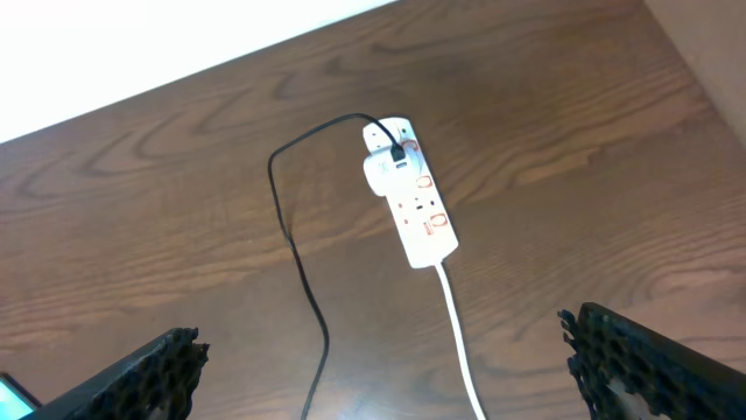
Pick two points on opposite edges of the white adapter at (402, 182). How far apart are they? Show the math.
True size ≈ 19.7 cm
Endpoints: (379, 127), (436, 264)
Apparent size = √((436 - 379)² + (264 - 127)²) = 148 px
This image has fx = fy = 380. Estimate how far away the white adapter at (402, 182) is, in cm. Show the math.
Depth = focal length × true size / apparent size = 380 × 19.7 / 148 = 50.6 cm
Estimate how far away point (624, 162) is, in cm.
48.4
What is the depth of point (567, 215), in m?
0.477
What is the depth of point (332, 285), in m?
0.496
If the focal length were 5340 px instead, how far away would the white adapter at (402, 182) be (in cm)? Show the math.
Depth = focal length × true size / apparent size = 5340 × 19.7 / 148 = 710.8 cm
